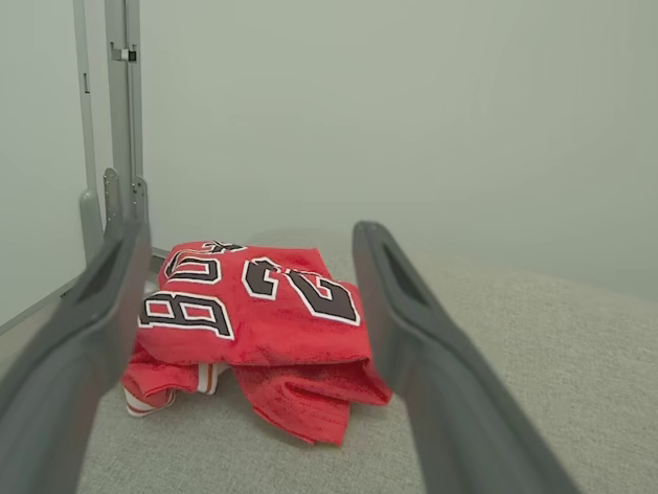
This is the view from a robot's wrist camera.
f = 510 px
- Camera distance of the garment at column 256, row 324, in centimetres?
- 32.9 cm
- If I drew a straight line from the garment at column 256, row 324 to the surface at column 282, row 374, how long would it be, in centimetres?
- 3.4 cm
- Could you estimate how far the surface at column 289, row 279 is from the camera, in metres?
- 0.349 m
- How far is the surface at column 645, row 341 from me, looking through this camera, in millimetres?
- 467 mm
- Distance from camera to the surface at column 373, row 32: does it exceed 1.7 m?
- no
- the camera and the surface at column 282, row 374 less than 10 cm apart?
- no
